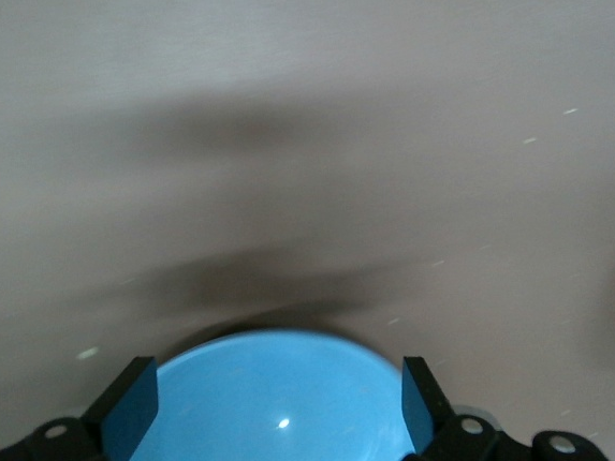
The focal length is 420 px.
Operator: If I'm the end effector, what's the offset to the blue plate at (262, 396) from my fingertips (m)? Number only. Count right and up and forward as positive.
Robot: (-0.017, -0.061, +0.086)
